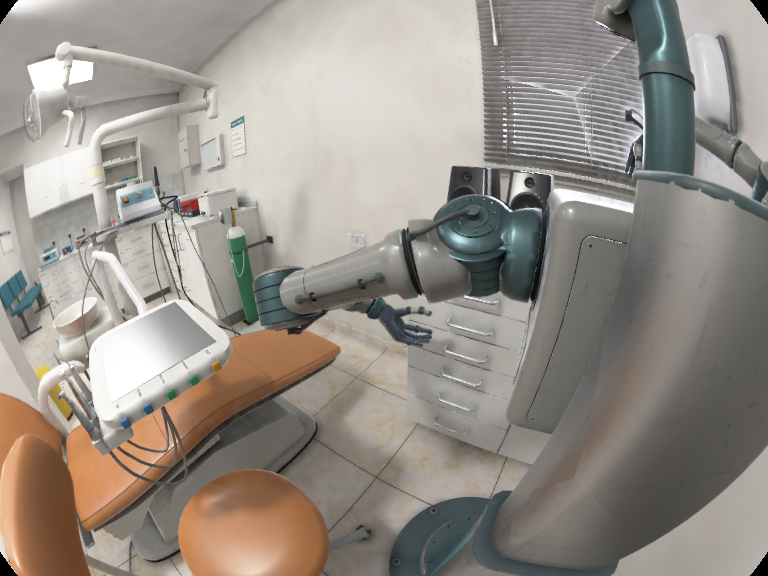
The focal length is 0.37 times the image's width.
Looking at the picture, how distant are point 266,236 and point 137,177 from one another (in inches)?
90.32

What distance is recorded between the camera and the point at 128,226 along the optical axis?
719 mm

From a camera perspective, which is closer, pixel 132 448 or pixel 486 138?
pixel 132 448

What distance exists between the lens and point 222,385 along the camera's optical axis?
776 millimetres

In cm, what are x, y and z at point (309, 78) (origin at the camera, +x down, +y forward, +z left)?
(-127.0, 133.2, 45.2)

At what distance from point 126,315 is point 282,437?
864mm

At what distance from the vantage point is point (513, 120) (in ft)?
3.139

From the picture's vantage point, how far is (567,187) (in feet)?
2.931

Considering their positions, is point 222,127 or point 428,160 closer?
point 428,160

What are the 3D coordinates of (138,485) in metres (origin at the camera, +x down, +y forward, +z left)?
(0.552, 0.424, 0.686)

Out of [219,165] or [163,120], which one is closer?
[219,165]

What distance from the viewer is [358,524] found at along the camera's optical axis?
0.788 metres

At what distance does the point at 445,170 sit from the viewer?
1.161 metres

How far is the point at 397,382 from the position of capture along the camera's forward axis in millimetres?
1523

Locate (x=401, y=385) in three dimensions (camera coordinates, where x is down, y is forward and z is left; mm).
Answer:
(543, 1500, -97)

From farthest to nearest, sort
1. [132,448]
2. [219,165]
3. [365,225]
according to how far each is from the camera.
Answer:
[219,165]
[365,225]
[132,448]

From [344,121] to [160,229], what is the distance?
8.137 feet

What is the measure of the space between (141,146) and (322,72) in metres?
2.860

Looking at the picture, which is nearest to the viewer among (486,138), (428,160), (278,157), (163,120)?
(486,138)

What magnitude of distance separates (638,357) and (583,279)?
102 millimetres

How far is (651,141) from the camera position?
149 millimetres

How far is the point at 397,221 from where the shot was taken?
1.407 m

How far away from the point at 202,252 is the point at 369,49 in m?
1.707
